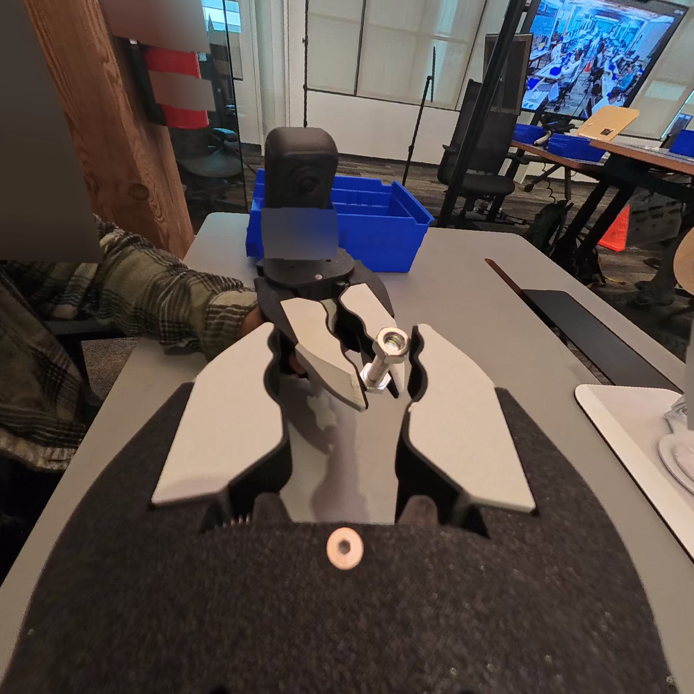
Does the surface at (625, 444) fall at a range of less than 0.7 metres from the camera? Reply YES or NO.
YES.
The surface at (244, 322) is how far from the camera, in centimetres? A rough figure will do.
28 centimetres.
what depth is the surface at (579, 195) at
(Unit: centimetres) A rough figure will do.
459 centimetres.
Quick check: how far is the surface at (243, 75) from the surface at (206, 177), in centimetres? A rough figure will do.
268 centimetres.
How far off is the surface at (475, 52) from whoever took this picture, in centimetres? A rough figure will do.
402 centimetres.
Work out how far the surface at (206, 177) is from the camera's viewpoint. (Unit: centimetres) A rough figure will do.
200 centimetres.
